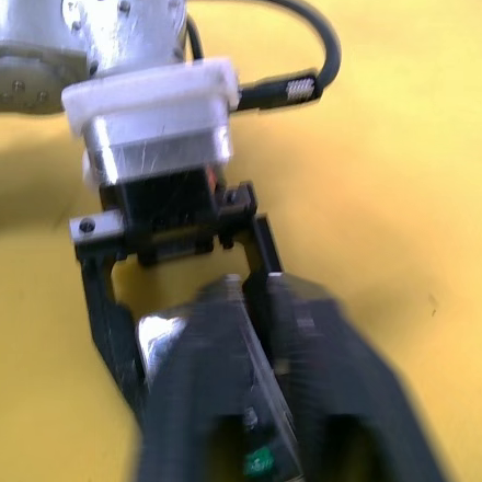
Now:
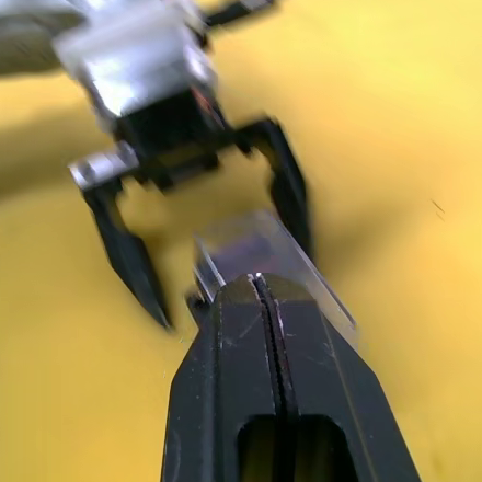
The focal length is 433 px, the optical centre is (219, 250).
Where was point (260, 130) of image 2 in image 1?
moved
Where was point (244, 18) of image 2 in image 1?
moved
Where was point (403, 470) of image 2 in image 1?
on the gripper
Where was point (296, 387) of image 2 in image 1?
on the gripper
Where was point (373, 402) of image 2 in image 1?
on the gripper
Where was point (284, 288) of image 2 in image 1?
on the gripper
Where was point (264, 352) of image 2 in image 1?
on the gripper
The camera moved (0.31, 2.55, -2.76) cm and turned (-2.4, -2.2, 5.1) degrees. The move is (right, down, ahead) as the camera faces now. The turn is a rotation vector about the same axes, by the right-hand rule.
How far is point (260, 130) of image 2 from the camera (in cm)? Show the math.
In image 1: it moved, so can't triangulate
Depth ≈ 20.6 cm
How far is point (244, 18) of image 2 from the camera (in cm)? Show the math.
In image 1: it moved, so can't triangulate
Depth ≈ 16.8 cm
